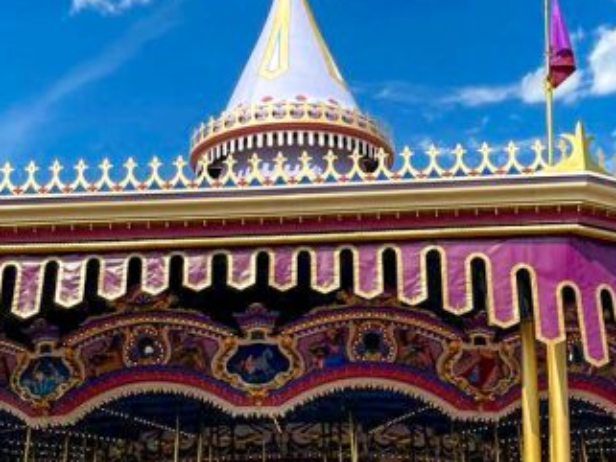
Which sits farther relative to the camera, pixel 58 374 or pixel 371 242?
pixel 58 374

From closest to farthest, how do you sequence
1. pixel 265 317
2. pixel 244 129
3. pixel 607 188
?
1. pixel 607 188
2. pixel 265 317
3. pixel 244 129

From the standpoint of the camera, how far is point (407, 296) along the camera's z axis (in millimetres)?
14368

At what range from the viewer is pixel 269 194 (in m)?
14.6

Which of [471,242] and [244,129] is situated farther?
[244,129]

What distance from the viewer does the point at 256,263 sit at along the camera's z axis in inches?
603

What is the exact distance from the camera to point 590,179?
47.0 ft

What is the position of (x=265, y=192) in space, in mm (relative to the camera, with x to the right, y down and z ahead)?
(-547, -491, 14656)

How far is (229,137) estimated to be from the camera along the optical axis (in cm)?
2127

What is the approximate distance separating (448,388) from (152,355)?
182 inches

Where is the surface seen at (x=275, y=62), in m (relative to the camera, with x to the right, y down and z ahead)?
(-0.65, -3.36, 22.78)

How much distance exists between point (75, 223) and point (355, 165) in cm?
598

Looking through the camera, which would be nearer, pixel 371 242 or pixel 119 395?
pixel 371 242

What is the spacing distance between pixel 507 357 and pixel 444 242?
341 centimetres

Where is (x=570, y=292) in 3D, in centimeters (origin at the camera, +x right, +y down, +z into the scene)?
(345, 81, 1490)

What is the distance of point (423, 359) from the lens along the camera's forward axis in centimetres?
1742

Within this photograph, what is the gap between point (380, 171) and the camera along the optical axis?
14807 mm

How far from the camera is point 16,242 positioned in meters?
15.0

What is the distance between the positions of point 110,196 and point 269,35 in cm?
986

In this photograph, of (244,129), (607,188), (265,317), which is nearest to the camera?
(607,188)

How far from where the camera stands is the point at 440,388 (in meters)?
17.5

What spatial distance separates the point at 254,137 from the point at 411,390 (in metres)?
6.16

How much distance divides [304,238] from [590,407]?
7585 mm
